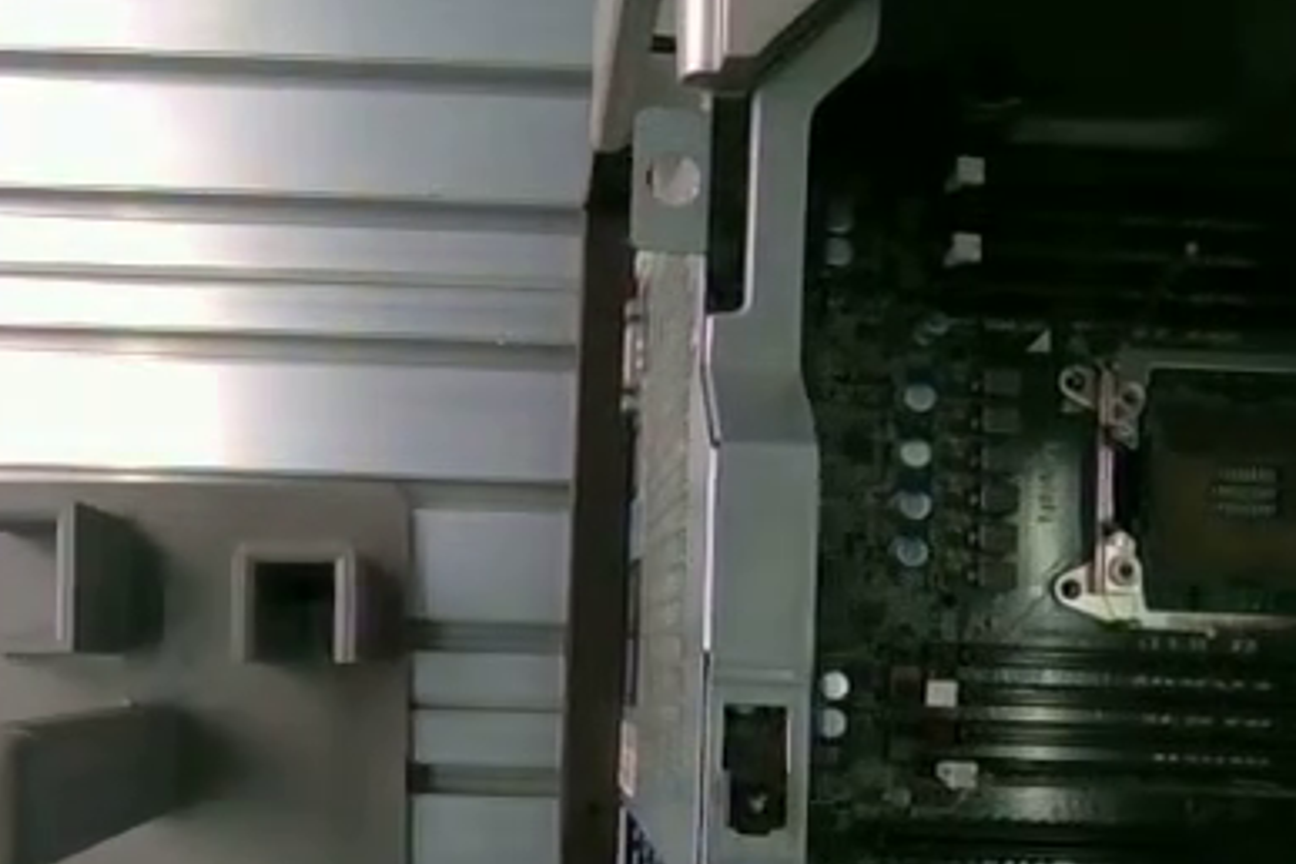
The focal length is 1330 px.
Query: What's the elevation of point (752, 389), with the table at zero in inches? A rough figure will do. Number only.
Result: 6
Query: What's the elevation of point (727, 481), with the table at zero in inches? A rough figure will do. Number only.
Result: 7
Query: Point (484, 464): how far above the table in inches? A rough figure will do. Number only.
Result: 0
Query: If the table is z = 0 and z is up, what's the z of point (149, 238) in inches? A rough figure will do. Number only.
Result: 0
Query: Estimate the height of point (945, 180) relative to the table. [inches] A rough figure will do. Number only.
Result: 1
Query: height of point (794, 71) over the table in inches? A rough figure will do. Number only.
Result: 6
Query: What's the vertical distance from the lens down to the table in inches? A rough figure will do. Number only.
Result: 14
